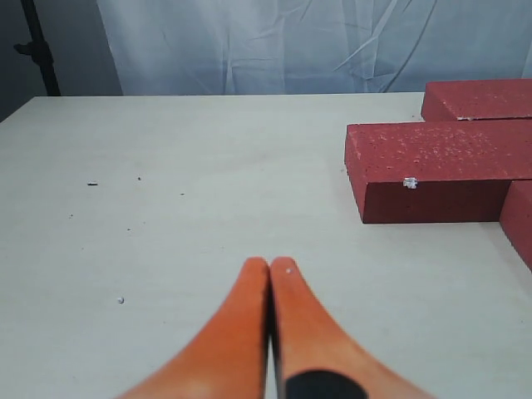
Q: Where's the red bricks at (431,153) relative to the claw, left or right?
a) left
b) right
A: b
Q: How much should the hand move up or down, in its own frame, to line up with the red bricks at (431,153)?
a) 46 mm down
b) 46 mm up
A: a
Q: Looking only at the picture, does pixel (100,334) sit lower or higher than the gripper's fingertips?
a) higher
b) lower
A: b
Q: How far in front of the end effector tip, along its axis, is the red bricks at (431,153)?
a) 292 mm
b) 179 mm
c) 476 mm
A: a
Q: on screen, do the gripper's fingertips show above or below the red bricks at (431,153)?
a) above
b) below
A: b
